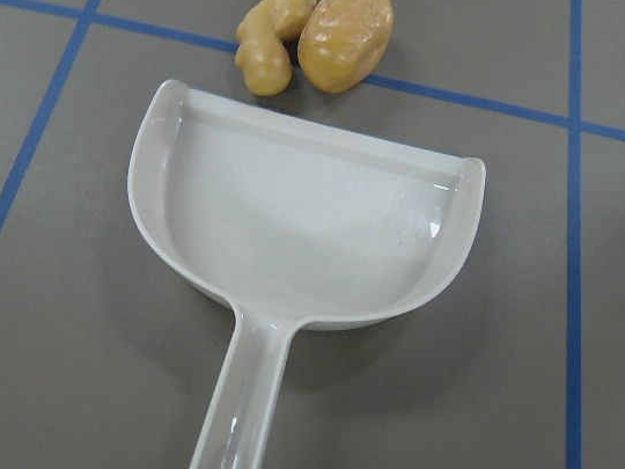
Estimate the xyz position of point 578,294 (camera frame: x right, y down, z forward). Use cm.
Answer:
(18.0, 4.1, 36.3)

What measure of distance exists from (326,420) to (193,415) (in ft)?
0.269

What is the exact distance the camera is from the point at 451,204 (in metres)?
0.385

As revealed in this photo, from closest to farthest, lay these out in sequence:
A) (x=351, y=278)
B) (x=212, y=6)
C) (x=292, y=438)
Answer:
(x=292, y=438)
(x=351, y=278)
(x=212, y=6)

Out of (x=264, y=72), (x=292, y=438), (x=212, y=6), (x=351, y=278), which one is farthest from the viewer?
(x=212, y=6)

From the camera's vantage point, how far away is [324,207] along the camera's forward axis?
1.257 feet

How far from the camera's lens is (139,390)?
333mm

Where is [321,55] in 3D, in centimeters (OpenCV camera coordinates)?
(0.6, -12.7, 38.5)

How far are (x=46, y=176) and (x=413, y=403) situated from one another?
29.9 cm

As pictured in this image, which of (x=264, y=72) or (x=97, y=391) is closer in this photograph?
(x=97, y=391)

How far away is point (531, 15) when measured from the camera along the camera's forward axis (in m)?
0.457

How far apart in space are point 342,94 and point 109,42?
0.192m

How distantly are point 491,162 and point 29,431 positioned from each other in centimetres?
35.9

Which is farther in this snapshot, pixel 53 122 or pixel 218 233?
pixel 53 122

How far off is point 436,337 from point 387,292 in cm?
4.3

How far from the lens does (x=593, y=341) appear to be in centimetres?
35.1

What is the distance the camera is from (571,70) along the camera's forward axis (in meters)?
0.436

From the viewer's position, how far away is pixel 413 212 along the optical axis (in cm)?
38.3

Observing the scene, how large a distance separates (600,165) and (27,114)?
1.417 feet

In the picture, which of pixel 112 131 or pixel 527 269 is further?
pixel 112 131

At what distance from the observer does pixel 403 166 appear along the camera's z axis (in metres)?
0.395

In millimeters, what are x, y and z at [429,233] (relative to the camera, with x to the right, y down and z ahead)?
(82, -1, 377)

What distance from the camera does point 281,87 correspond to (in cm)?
40.7
